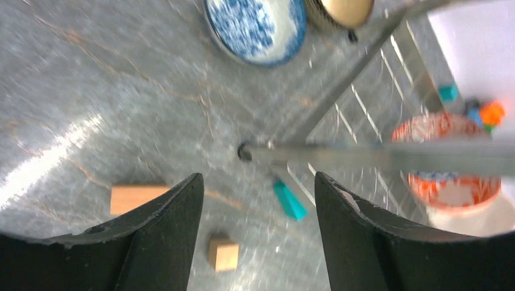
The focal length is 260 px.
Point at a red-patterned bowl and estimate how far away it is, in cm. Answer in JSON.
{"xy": [460, 195], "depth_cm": 40.9}
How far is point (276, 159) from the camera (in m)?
0.260
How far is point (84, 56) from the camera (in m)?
0.235
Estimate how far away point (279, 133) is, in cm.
34.1
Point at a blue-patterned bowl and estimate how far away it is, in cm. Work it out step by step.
Pixel: (256, 26)
Edges: (211, 33), (305, 33)
Apparent size = 305 - 211 = 94 px
True size ≈ 10.9 cm
Depth = focal length * true size / apparent size = 260 * 10.9 / 94 = 30.1 cm
